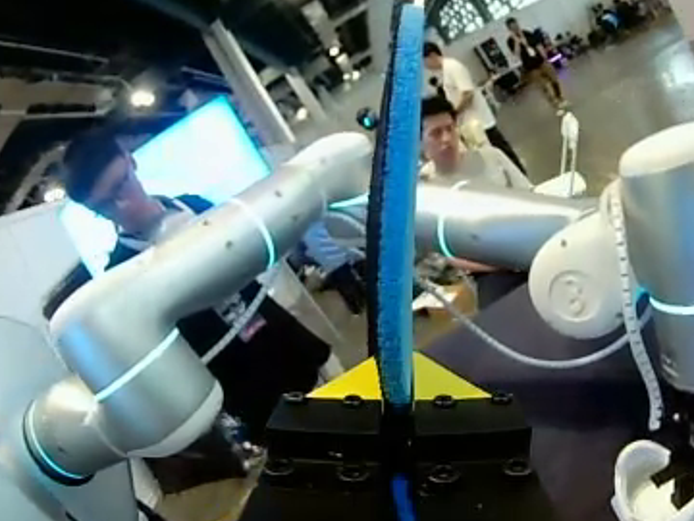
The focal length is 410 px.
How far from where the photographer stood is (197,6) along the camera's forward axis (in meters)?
5.364

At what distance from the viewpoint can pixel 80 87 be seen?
513.7 centimetres

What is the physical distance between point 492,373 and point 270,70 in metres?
7.786

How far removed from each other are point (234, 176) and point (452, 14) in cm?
714.3

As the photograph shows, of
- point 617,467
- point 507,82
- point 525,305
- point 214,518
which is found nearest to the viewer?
point 617,467

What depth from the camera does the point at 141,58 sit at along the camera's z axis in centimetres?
579.2

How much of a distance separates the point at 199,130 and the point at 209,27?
5610 millimetres

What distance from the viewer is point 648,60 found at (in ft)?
13.718

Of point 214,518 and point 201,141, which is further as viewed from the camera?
point 214,518

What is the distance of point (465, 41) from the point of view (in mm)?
6824

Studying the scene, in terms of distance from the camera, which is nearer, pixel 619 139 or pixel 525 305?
pixel 525 305

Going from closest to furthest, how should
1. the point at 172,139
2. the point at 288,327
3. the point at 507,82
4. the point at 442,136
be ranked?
the point at 288,327 → the point at 442,136 → the point at 172,139 → the point at 507,82

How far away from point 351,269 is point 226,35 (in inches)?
208.10

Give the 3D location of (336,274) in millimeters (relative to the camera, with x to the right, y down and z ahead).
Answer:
(-97, 132, 3693)

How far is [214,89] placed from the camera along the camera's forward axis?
264.52 inches

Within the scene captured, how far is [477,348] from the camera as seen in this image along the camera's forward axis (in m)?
0.861

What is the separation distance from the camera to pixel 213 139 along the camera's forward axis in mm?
1794

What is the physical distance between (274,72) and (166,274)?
7.900 meters

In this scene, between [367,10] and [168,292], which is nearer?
[168,292]

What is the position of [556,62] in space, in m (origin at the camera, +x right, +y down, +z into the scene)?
(4.012, -3.784, 6.428)

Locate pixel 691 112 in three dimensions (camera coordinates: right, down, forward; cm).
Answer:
(311.4, -125.6, 252.4)

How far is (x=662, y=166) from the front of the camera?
194 mm

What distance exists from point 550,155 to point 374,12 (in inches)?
204.50
